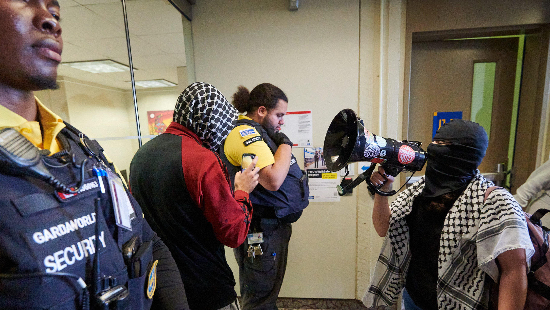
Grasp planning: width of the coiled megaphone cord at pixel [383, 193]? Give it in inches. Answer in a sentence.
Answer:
Width-wise, the coiled megaphone cord at pixel [383, 193] comes in at 5.4 in.
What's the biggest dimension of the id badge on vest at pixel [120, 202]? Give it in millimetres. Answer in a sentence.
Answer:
Measured along its longest side, the id badge on vest at pixel [120, 202] is about 124 mm.
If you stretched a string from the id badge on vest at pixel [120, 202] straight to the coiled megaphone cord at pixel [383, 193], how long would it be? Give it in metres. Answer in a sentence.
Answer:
The distance from the id badge on vest at pixel [120, 202] to the coiled megaphone cord at pixel [383, 193] is 0.835 m.
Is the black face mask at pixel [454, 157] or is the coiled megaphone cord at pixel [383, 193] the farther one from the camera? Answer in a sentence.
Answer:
Of the black face mask at pixel [454, 157] and the coiled megaphone cord at pixel [383, 193], the more remote from the camera is the coiled megaphone cord.
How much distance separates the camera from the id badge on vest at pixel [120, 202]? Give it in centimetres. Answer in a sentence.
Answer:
The camera sees the id badge on vest at pixel [120, 202] at a depth of 68.4 cm.
